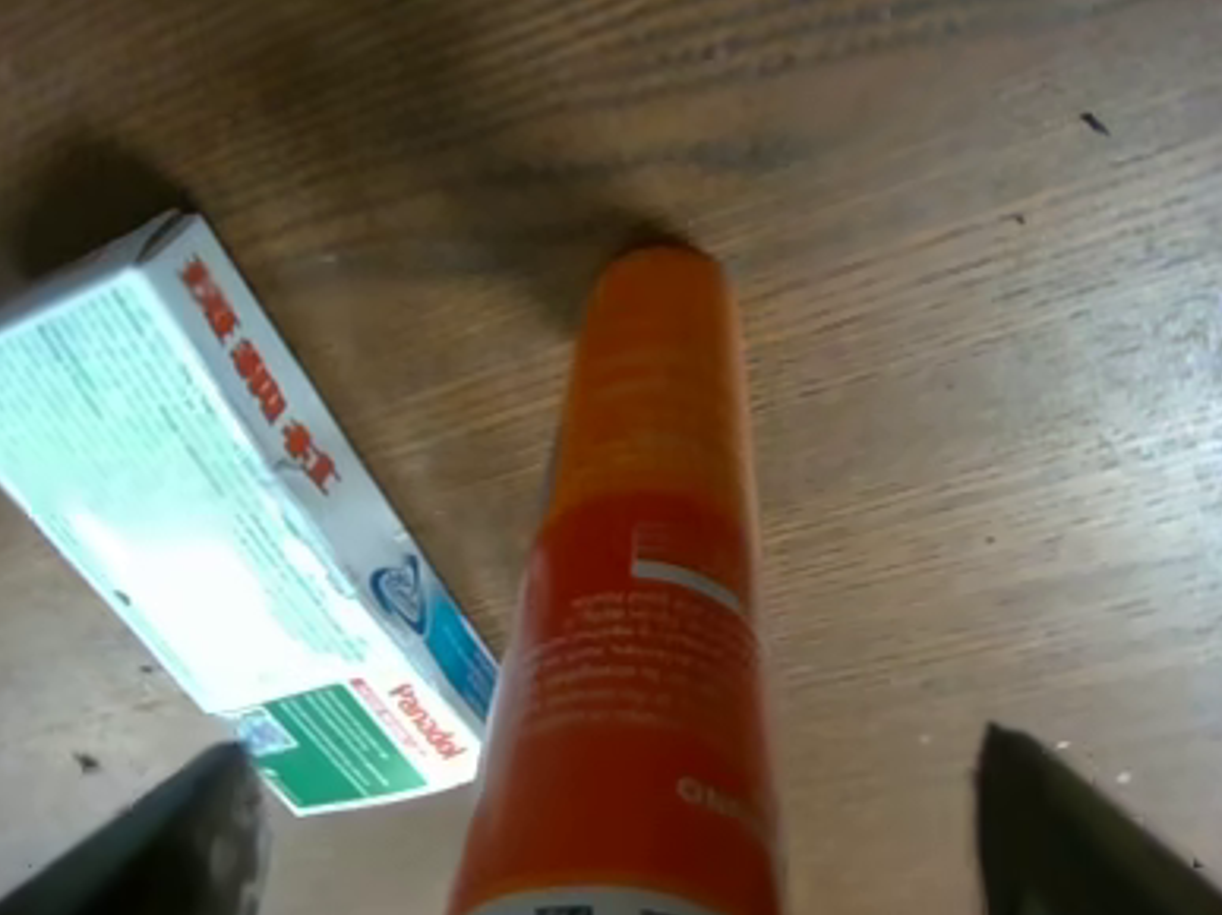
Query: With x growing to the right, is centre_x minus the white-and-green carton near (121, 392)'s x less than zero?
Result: No
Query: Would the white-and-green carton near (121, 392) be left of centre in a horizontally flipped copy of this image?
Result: No
